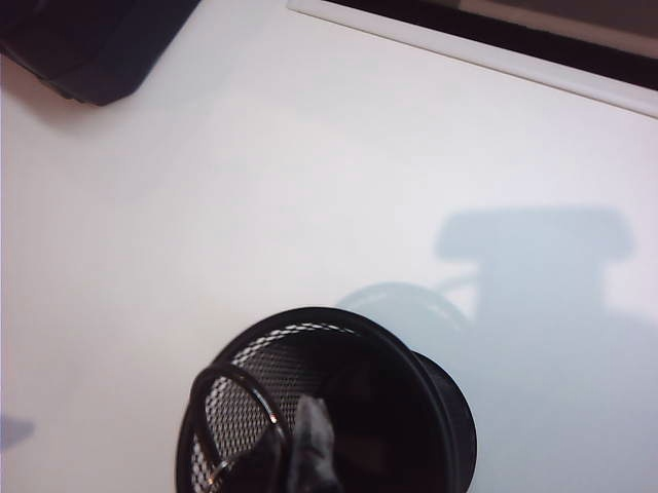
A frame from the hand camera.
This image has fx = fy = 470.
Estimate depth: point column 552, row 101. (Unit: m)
0.25 m, roughly.
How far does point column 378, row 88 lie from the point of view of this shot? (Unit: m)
Close to 0.30 m.
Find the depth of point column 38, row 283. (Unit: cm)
Somewhere near 36 cm.
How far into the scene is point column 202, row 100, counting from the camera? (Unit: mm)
Depth: 353 mm.
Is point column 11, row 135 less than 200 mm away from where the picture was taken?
No
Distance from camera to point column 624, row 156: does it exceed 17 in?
No
